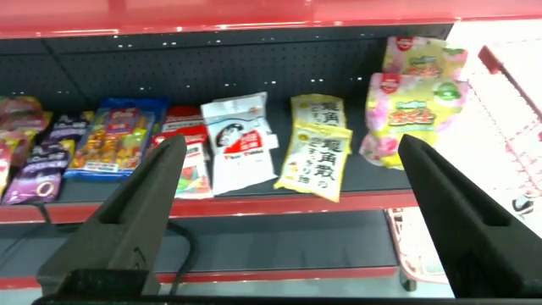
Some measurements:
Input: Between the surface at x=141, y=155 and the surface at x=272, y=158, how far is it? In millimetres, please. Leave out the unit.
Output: 288
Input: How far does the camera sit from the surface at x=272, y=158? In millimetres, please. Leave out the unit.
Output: 619
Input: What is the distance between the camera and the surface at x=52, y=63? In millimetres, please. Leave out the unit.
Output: 642
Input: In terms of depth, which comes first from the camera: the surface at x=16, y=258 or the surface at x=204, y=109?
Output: surface at x=204, y=109
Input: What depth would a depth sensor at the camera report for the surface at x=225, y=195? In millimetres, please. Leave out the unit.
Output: 576
